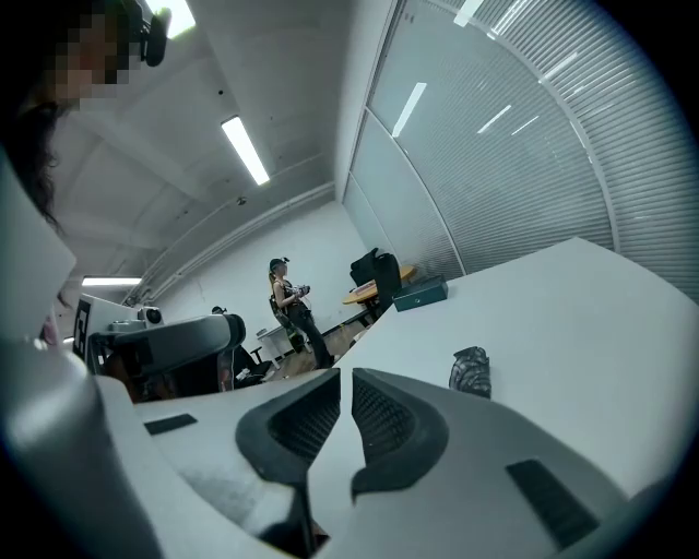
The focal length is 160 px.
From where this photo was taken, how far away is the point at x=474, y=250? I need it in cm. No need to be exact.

103 cm

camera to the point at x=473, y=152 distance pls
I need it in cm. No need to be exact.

66 cm

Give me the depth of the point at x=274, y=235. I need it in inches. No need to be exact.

122 in

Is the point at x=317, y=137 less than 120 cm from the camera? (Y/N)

N

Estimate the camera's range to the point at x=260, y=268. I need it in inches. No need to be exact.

120 in

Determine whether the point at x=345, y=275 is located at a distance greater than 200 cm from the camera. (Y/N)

Y

